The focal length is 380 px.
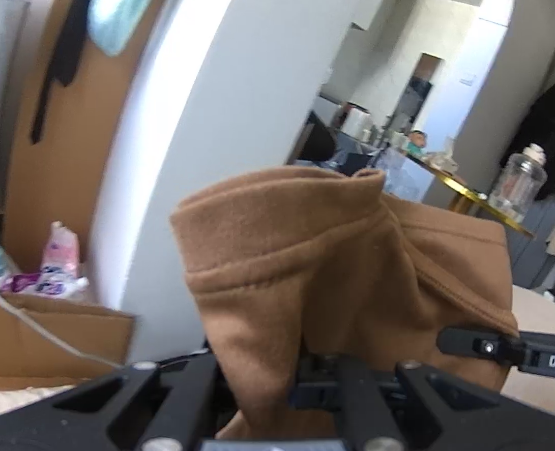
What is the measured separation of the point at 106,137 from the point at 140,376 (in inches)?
32.37

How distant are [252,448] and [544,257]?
9.785 ft

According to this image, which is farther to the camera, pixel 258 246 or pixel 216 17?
pixel 216 17

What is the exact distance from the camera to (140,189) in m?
0.609

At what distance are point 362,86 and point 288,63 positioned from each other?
3.240 m

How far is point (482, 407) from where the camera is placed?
70 mm

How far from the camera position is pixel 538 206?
7.896ft

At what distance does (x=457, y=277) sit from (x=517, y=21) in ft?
8.158

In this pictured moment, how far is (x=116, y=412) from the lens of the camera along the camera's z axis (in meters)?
0.066

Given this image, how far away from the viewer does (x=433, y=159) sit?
3.430 ft

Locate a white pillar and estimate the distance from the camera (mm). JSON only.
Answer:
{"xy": [196, 104], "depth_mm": 535}

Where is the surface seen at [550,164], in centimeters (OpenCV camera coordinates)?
(203.9, -49.7, 228.4)

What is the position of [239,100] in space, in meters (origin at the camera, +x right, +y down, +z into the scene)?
(-0.058, -0.193, 0.564)

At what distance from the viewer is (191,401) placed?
7.4 cm

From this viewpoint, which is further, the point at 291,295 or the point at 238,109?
the point at 238,109

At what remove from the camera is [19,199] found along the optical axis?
742 mm

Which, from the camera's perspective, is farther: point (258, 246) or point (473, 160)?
point (473, 160)

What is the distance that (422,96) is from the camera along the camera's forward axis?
300.7 cm
